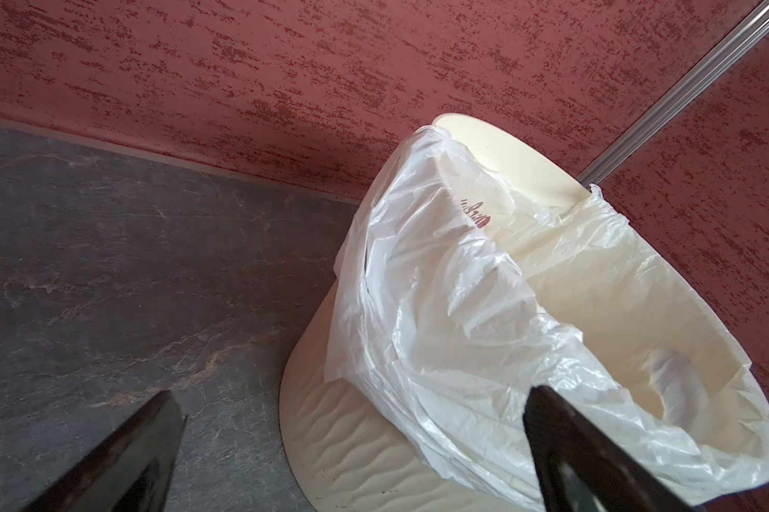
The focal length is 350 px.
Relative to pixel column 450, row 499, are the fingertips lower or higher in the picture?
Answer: higher
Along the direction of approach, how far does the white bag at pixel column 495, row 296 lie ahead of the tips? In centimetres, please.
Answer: around 5.3 cm
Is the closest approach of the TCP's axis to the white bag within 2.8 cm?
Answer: no
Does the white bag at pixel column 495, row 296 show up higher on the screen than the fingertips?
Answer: yes
